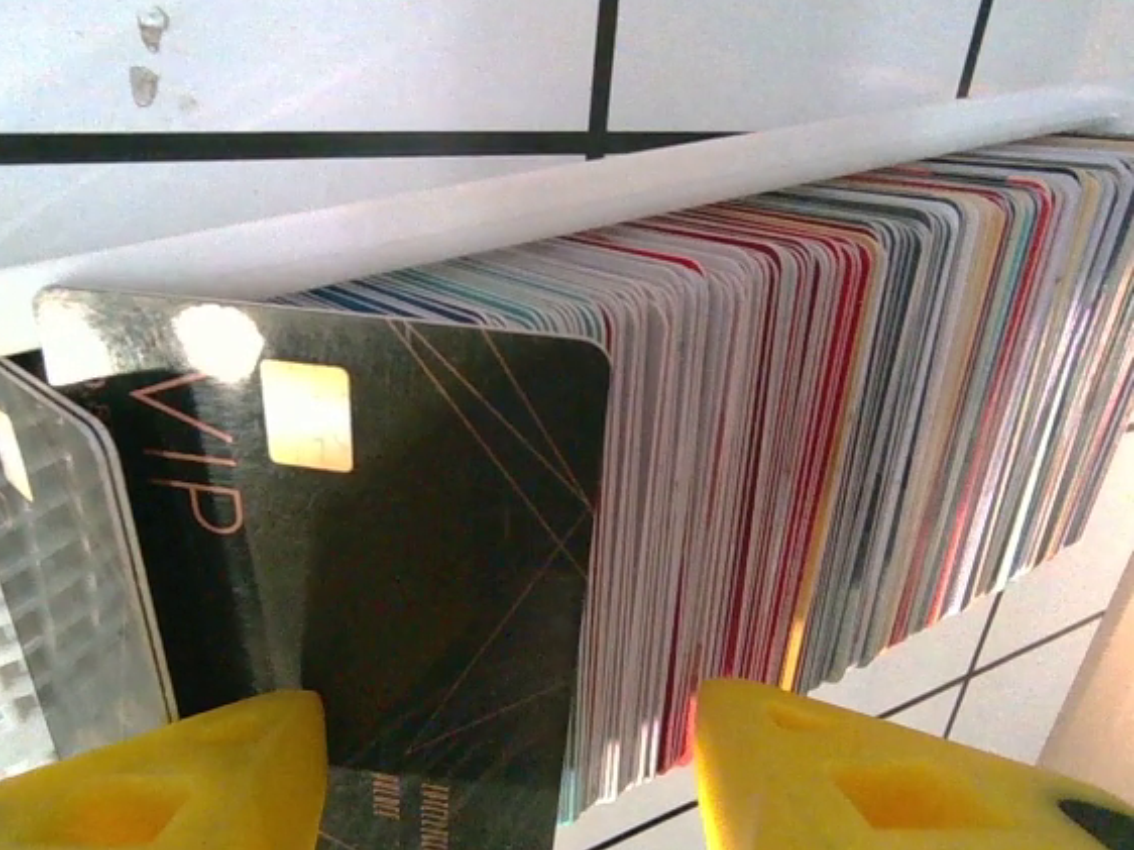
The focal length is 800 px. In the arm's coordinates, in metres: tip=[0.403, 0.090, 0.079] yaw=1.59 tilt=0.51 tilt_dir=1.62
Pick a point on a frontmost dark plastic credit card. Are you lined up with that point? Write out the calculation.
Frontmost dark plastic credit card: pixel (386, 544)
Spot straight below the gripper: (505, 724)
Gap right in the image ≈ -0.010 m
Gap up in the image ≈ 0.026 m
Image right, in the arm's axes = (cos(yaw), sin(yaw)) = (cos(1.59), sin(1.59)) = (-0.019, 1.000)
Image up, in the arm's axes = (-sin(yaw), cos(yaw)) = (-1.000, -0.019)
Move = gap right × image right + gap up × image up = -0.010 × (-0.019, 1.000) + 0.026 × (-1.000, -0.019) = (-0.026, -0.010) m
New position = tip + move = (0.403, 0.090) + (-0.026, -0.010) = (0.377, 0.080) m
Distance to move = √((-0.026)² + (-0.010)²) = 0.028 m
Lined up (within 0.02 m)? 0.028 ≥ 0.02, so no
